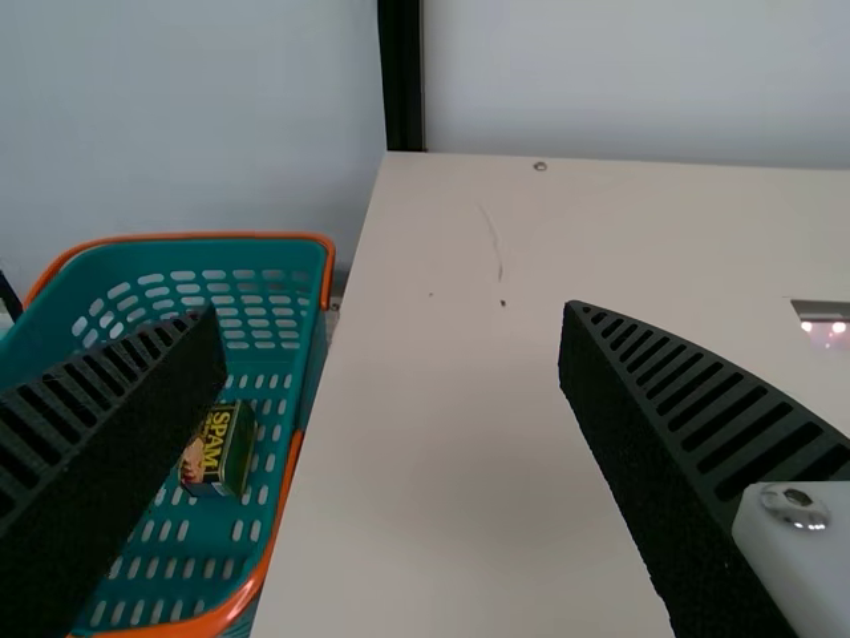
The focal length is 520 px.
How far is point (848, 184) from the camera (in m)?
0.526
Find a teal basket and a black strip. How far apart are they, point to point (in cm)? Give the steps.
Teal basket: at (190, 557), depth: about 50.3 cm
Black strip: at (405, 27), depth: about 48.1 cm
Offset in the image plane: about 54.9 cm
Depth offset = 50.3 - 48.1 = 2.2 cm
Total distance = sqrt(offset in the image plane^2 + depth offset^2) = sqrt(54.9^2 + 2.2^2) = 54.9 cm
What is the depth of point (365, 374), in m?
0.371
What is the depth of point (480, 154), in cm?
56.8
